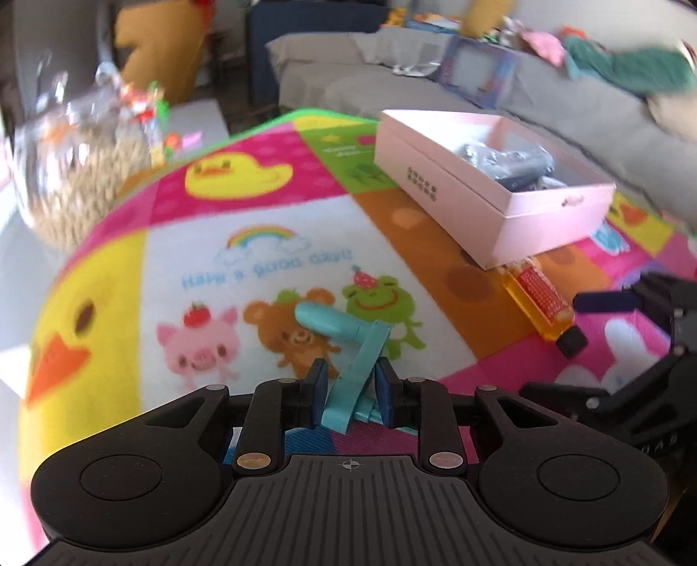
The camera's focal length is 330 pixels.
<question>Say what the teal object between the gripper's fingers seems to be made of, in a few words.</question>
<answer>Smooth, hard plastic.</answer>
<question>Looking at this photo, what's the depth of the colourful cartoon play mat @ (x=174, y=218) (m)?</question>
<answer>About 0.266m</answer>
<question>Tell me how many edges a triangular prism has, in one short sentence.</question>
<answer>A triangular prism has nine edges.</answer>
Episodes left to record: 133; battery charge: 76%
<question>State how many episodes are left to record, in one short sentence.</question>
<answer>There are 133 episodes left to record.</answer>
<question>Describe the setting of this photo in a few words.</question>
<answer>A living room with a sofa.</answer>
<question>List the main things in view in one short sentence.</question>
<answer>There is a black gripper, a teal plastic object, a pink box, a small bottle of amber liquid, a clear jar, a colourful cartoon mat and a grey sofa with items on it.</answer>
